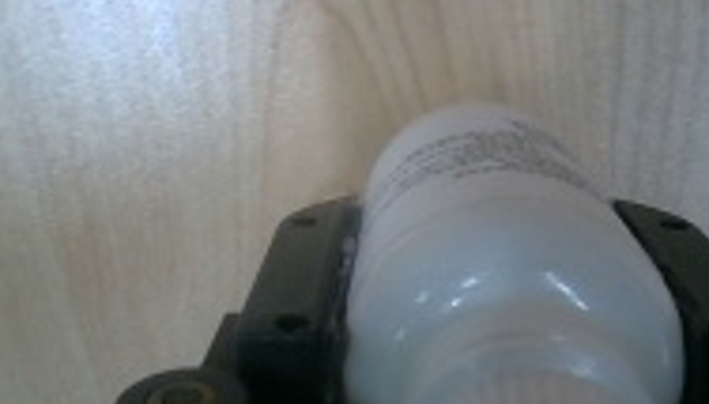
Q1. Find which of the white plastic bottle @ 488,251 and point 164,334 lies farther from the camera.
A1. Between the white plastic bottle @ 488,251 and point 164,334, the greater distance from the camera belongs to point 164,334.

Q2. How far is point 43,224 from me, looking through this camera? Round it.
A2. The estimated depth of point 43,224 from the camera is 13 cm.

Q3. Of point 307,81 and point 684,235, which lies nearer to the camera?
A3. Comparing point 307,81 with point 684,235, the nearer to the camera is point 684,235.

